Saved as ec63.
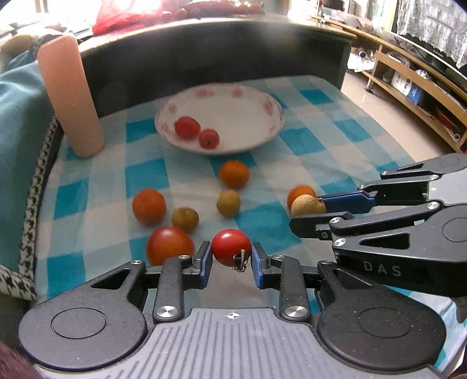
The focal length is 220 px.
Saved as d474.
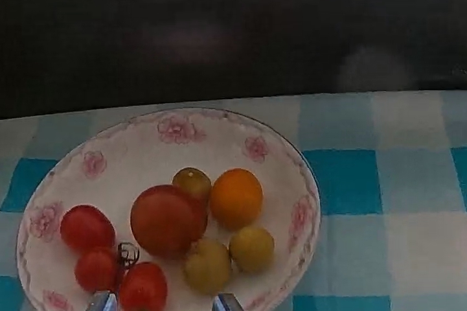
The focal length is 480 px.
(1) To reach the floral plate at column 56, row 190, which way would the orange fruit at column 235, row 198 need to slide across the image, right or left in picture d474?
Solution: Left.
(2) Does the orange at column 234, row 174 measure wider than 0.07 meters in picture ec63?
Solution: No.
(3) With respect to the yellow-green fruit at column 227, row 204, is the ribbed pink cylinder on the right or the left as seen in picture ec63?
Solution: Left.
